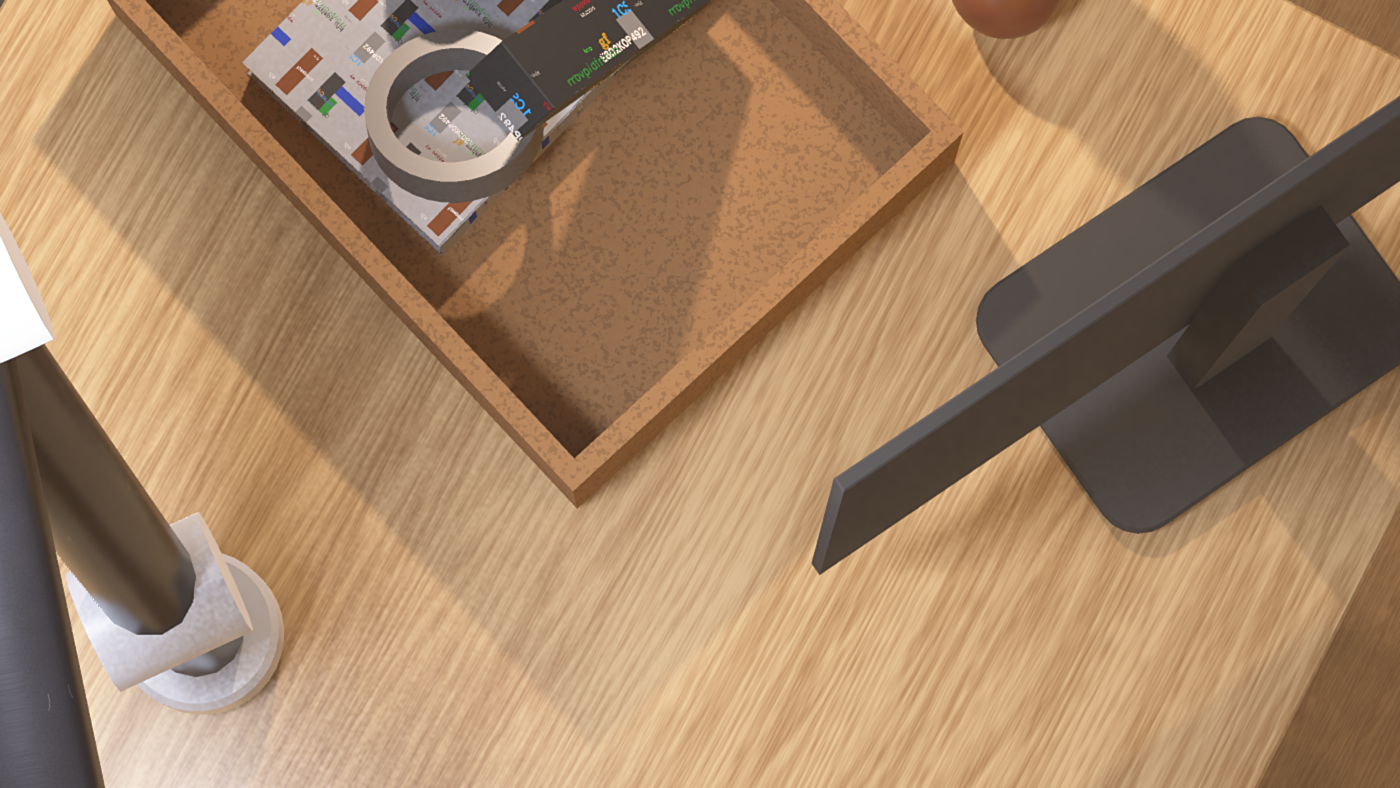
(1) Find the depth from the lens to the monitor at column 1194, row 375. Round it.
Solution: Somewhere near 212cm.
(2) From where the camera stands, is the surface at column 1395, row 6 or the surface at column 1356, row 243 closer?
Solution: The surface at column 1356, row 243 is nearer.
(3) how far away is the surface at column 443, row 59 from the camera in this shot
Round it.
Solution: Estimated at 215cm.
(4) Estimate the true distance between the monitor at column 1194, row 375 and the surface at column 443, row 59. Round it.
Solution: I get 47cm.
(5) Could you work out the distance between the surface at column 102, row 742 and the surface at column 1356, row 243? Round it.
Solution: About 78cm apart.
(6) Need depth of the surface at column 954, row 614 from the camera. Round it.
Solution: Estimated at 214cm.
